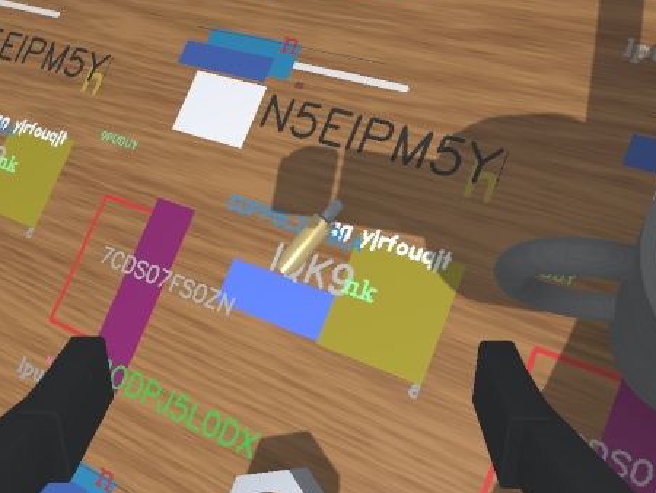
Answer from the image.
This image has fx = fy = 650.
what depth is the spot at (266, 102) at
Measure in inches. 12.7 inches
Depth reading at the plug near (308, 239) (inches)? 11.2 inches
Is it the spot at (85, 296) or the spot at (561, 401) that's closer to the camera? the spot at (561, 401)
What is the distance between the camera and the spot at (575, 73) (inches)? 10.8 inches
